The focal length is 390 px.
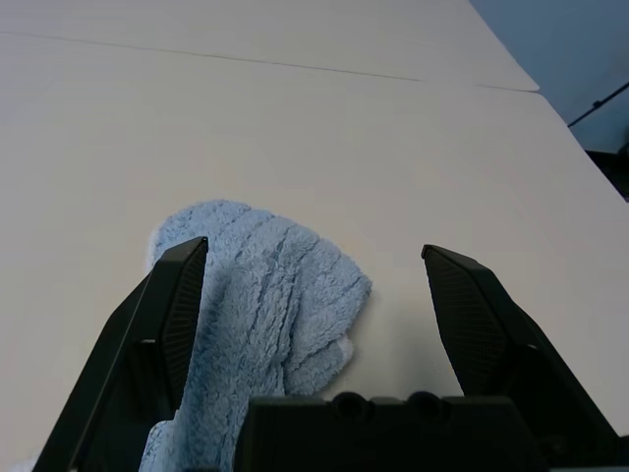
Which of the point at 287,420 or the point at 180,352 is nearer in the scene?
the point at 287,420

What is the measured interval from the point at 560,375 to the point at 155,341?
0.08m

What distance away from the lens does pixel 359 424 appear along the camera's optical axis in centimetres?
6.3

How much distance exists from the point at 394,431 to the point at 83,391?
0.177ft

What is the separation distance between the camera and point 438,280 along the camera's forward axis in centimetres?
11.9

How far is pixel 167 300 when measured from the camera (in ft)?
0.29

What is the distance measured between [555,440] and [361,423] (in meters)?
0.04

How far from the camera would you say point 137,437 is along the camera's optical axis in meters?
0.08

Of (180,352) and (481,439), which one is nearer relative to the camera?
(481,439)

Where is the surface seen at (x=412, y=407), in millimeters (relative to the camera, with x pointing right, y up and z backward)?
(17, -29, -65)

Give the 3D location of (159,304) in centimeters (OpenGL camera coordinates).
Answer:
(-3.4, -1.6, -8.8)

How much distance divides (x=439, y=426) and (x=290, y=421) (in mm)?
24

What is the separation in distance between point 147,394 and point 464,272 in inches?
3.30

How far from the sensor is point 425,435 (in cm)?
6.1

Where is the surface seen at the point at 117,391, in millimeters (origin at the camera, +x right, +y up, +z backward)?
(-36, -29, -71)

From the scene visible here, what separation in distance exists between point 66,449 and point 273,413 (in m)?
0.03

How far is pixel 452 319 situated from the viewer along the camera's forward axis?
0.363 feet

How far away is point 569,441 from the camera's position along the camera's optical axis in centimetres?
7.2

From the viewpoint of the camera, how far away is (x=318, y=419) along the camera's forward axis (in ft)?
0.21

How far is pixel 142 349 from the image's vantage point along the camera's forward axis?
0.259 ft
